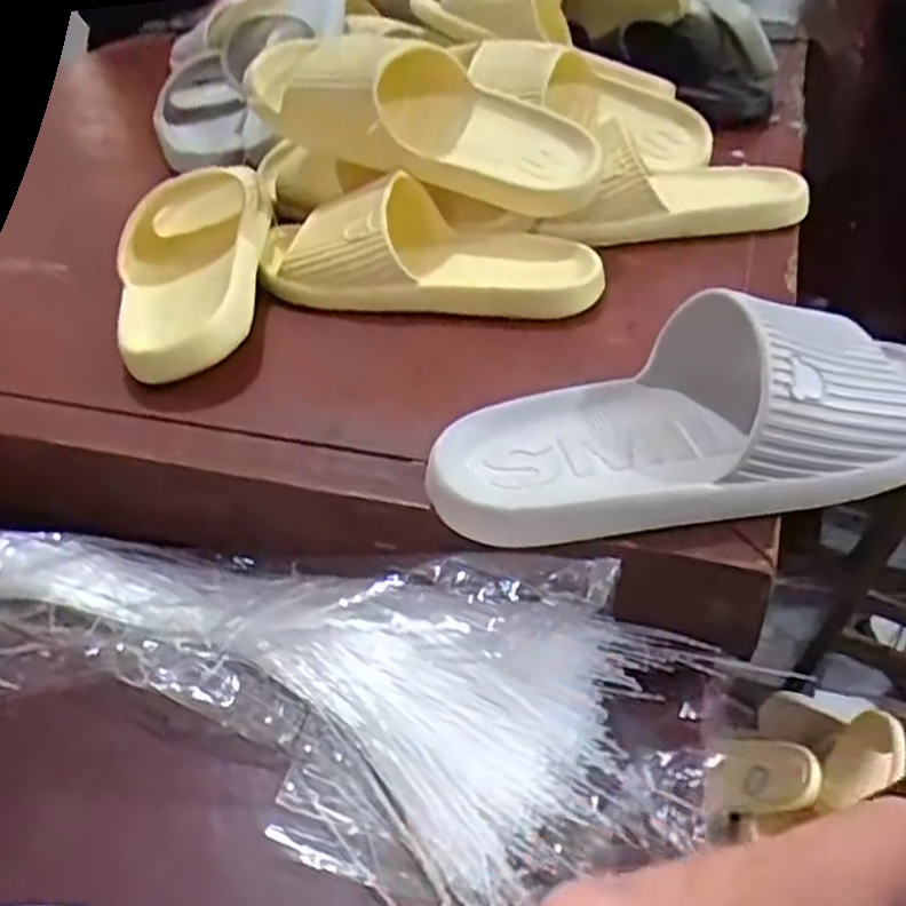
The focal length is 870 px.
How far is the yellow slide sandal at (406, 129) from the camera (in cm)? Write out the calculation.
Opposite edges: (249, 65), (600, 172)
Actual size ≈ 26.6 cm
Size in the image = √((600 - 249)² + (172 - 65)²) = 367 px
Depth = focal length · actual size / size in the image = 870 · 26.6 / 367 = 63.1 cm
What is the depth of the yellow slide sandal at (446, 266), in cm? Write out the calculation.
Opposite edges: (261, 255), (604, 270)
Actual size ≈ 23.4 cm
Size in the image = √((604 - 261)² + (270 - 255)²) = 343 px
Depth = focal length · actual size / size in the image = 870 · 23.4 / 343 = 59.4 cm
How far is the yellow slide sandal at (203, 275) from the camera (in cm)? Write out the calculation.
Opposite edges: (192, 170), (191, 376)
Actual size ≈ 14.3 cm
Size in the image = √((192 - 191)² + (376 - 170)²) = 206 px
Depth = focal length · actual size / size in the image = 870 · 14.3 / 206 = 60.4 cm
